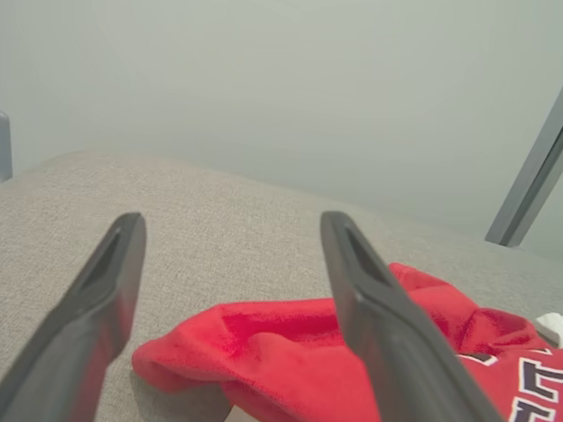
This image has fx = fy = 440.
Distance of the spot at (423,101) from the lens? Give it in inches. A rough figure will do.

29 inches

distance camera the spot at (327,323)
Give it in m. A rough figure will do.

0.25 metres

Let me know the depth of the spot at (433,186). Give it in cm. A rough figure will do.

80 centimetres

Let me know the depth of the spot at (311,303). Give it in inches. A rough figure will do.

10 inches

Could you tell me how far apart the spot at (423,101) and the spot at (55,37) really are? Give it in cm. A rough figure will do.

66 centimetres

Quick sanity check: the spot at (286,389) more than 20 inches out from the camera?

no

